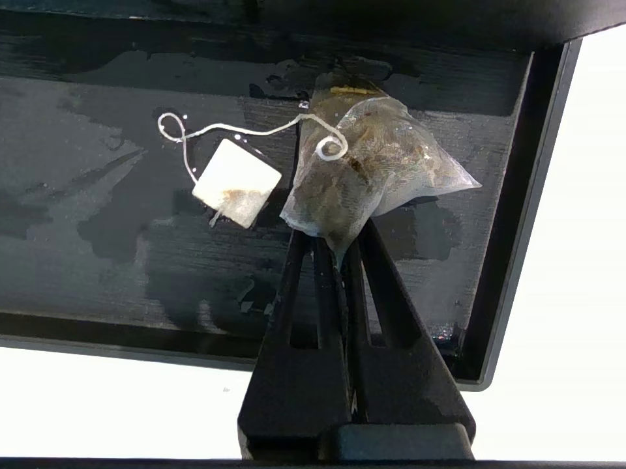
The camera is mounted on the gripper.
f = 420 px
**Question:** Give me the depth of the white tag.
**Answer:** roughly 13.4 centimetres

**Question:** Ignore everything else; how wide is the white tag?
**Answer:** roughly 2.1 centimetres

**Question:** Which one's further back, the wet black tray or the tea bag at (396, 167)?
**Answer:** the wet black tray

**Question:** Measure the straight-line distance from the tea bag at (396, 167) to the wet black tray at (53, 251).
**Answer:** roughly 11.4 centimetres

